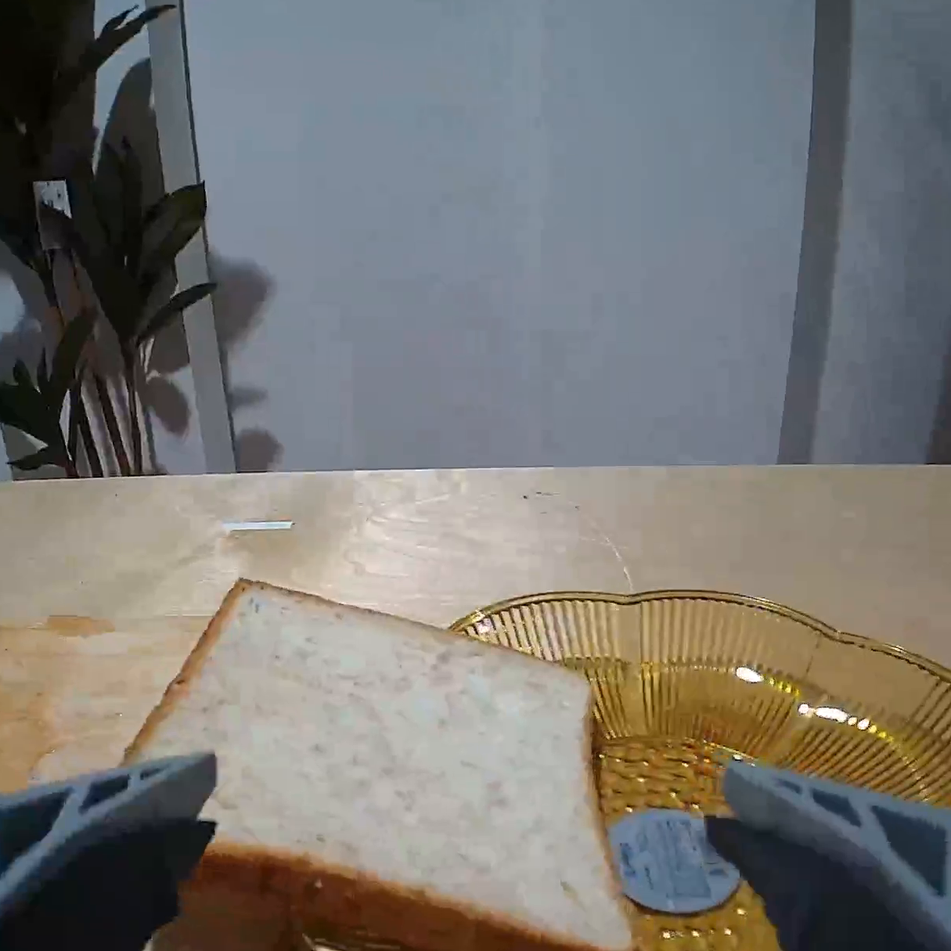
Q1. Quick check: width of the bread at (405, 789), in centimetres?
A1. 12.6 cm

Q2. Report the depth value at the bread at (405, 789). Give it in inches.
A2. 7.8 in

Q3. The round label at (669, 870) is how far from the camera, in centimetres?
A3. 21.4 cm

